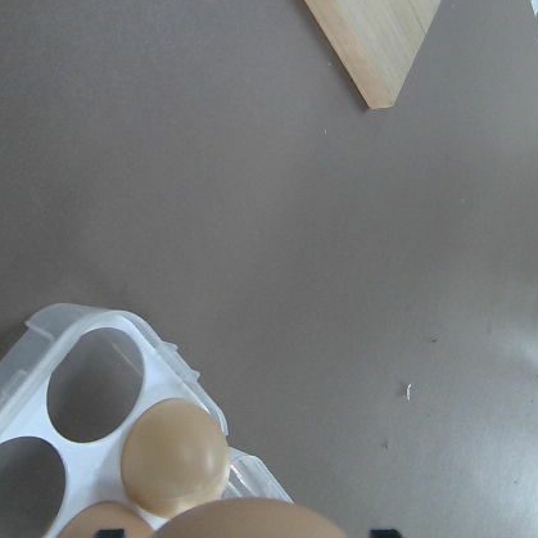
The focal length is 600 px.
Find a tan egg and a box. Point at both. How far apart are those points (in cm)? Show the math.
Tan egg: pixel (176, 459), depth ≈ 21.0 cm
Box: pixel (55, 441), depth ≈ 20.1 cm
Difference in the image plane ≈ 4.1 cm
Depth difference = 21.0 - 20.1 = 0.9 cm
Straight-line distance = √(difference in the image plane² + depth difference²) = √(4.1² + 0.9²) = 4.2 cm
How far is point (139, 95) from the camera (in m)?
0.26
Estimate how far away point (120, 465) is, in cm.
21.6
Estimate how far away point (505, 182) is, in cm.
55.7
